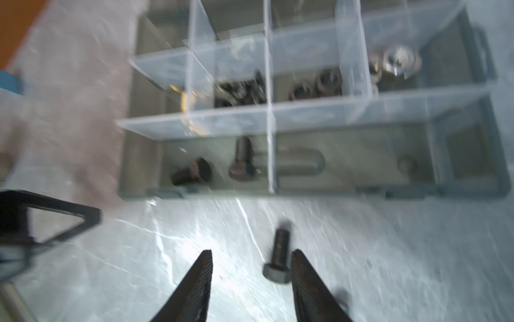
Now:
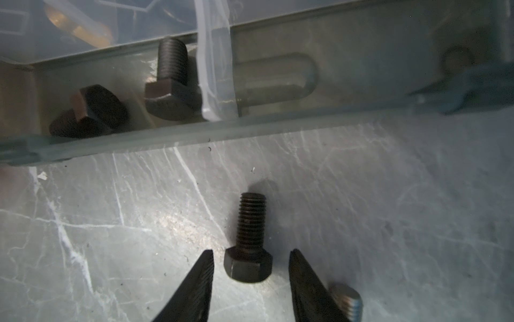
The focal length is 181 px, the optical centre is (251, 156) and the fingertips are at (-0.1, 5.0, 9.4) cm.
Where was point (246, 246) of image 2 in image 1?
[278, 260]
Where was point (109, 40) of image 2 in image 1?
[208, 133]
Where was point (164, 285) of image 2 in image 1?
[218, 284]
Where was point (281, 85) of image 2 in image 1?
[302, 166]
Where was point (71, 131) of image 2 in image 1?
[183, 180]
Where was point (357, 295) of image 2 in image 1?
[348, 307]
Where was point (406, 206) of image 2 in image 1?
[380, 250]
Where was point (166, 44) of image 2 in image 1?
[241, 141]
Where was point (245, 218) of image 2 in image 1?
[277, 244]
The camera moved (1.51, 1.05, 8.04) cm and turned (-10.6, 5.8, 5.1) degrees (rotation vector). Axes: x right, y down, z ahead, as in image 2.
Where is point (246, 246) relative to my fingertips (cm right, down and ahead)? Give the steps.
Match in image 1: (278, 260)
Lens distortion: small, but non-square pixels can throw off triangulation
Depth by eye ≈ 9.4 cm
Right of the camera ≈ -0.3 cm
Down from the camera ≈ 4.4 cm
From the fingertips = (right, down, depth) - fingertips = (-0.3, 4.4, 9.4) - (-0.1, 5.0, 9.4) = (-0.2, -0.6, 0.0) cm
If I closed now, would that point be between the fingertips? yes
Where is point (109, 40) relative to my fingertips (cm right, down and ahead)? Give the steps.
Match in image 1: (208, 133)
Lens distortion: small
Corrected for the turn = (208, 133) rotated by (10.6, -5.8, -5.1) degrees = (182, 102)
Parallax in x = 182 - 109 = 73 px
Pixels from centre = 182 - 251 = -69 px
Depth = (focal length · move right - pixels from centre · move ahead) / parallax = (181 · 1.51 - (-69) · 8.04) / 73 = (273.31 - (-554.76)) / 73 = 828.07 / 73 = 11.3 cm
Right of the camera ≈ -8.9 cm
Down from the camera ≈ -6.8 cm
From the fingertips = (right, down, depth) - fingertips = (-8.9, -6.8, 11.3) - (-0.1, 5.0, 9.4) = (-8.8, -11.8, 1.9) cm
If I closed now, would that point be between the fingertips? no
